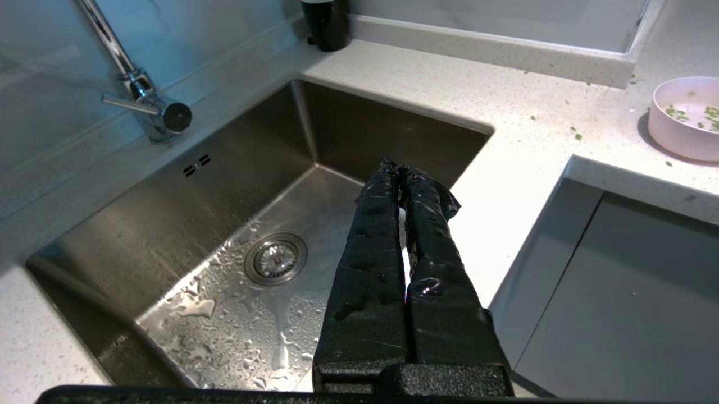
Q1. Let me know the depth of the bowl at (x=673, y=141). (Unit: millimetres) Answer in JSON.
A1. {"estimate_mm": 418}

Q2. How far away does the surface at (x=139, y=246) sit from the point where this was shot in millimetres? Answer in JSON.
A2. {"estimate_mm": 576}

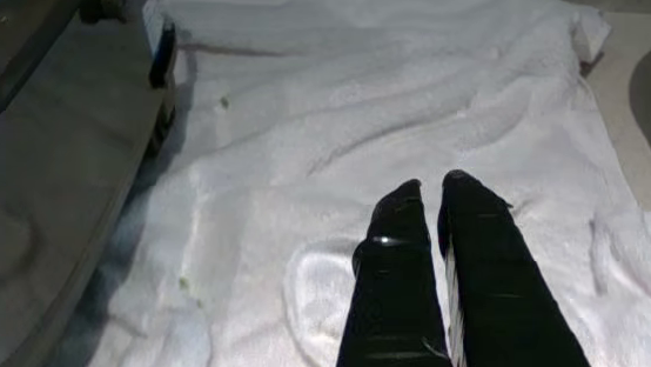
Q3. Let me know the depth of the white towel at (x=382, y=105). (Unit: millimetres) Answer in JSON.
A3. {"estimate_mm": 474}

Q4. How far away does the surface at (x=67, y=302) sit from the point where this was shot in millimetres? Answer in JSON.
A4. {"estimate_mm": 316}

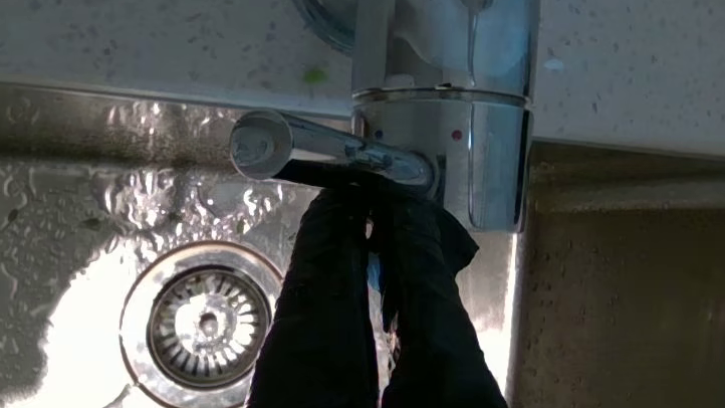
Q5. Let me know the depth of the surface at (x=630, y=134). (Unit: millimetres) Answer in JSON.
A5. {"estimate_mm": 293}

Q6. How far away does the surface at (x=396, y=222) sit from the point where this was shot in millimetres? Answer in JSON.
A6. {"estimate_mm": 118}

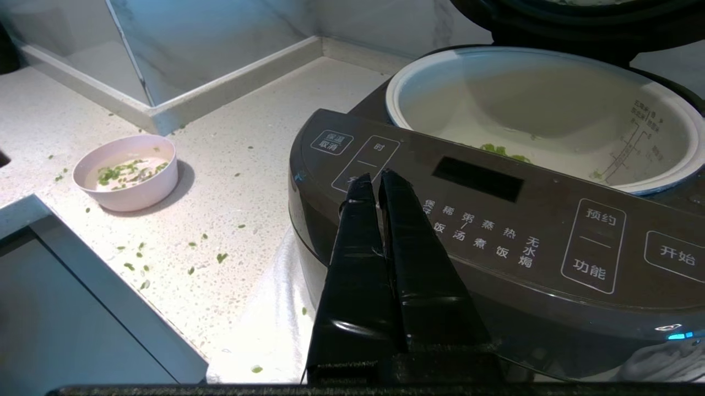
Q7. Let me know the depth of the surface at (x=140, y=22). (Unit: millimetres) Answer in JSON.
A7. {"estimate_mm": 471}

Q8. How far away does the cooker at (x=495, y=231) sit from the point where this was shot in millimetres? Answer in JSON.
A8. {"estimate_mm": 146}

